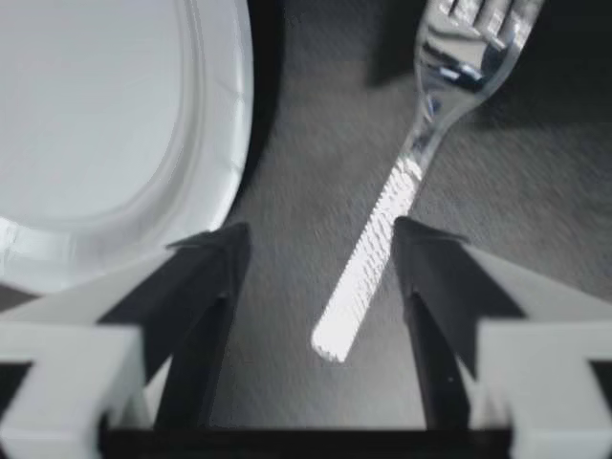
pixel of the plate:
(97, 115)
